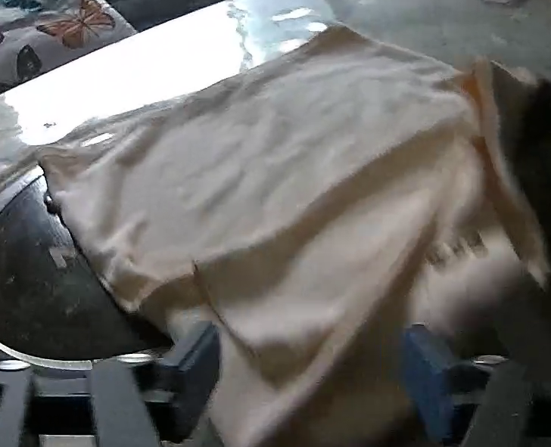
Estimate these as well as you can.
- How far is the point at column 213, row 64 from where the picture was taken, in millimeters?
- 499 millimeters.
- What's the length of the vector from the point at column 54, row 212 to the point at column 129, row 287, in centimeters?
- 12.3 centimeters.
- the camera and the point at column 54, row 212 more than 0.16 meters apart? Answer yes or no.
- Yes.
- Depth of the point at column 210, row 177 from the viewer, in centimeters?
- 34.2 centimeters.
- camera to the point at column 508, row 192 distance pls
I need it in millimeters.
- 192 millimeters.
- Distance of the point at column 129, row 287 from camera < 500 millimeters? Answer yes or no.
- Yes.
